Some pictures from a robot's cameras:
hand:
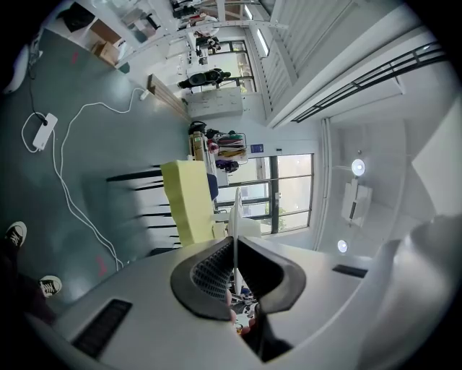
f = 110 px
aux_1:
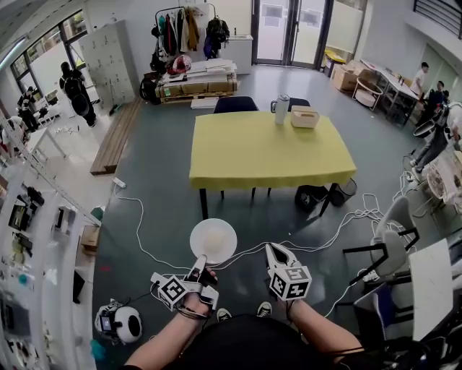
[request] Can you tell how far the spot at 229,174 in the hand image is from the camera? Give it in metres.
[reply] 4.12
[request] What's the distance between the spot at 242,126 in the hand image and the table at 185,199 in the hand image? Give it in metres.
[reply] 3.62
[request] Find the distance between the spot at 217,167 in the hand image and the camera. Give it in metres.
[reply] 3.49
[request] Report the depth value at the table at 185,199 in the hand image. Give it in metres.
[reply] 0.68
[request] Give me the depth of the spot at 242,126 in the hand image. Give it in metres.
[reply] 3.55
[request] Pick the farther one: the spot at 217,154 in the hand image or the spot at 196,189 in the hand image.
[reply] spot at 217,154 in the hand image
